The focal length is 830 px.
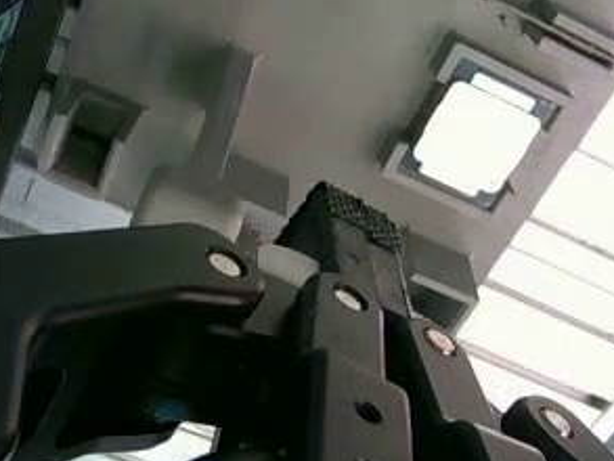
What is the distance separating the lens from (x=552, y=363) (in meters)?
0.434

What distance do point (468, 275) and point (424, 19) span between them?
0.114m

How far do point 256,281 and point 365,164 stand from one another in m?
0.261

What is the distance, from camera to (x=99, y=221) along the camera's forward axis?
1.313 feet

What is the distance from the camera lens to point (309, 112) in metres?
0.364

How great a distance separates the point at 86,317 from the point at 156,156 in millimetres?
287

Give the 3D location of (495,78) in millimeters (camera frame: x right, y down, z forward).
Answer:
(76, -61, 343)

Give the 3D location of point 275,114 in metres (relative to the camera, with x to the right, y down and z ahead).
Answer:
(-0.014, -0.050, 0.365)

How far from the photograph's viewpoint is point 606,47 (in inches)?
12.82

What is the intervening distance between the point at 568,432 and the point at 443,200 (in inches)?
9.93

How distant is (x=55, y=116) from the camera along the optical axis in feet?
1.075

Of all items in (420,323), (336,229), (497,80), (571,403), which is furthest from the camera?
(571,403)

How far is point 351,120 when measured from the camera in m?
0.365

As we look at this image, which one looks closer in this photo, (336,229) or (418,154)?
(336,229)

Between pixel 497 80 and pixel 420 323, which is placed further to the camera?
pixel 497 80

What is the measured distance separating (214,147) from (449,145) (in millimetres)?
127

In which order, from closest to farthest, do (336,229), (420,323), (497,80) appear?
(420,323) → (336,229) → (497,80)

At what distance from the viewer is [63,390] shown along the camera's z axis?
9.9cm

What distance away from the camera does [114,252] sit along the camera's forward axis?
0.106 metres

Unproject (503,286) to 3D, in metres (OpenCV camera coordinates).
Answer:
(0.097, 0.028, 0.412)

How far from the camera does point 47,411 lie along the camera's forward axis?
0.319 feet

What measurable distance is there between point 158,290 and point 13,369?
2.7 centimetres
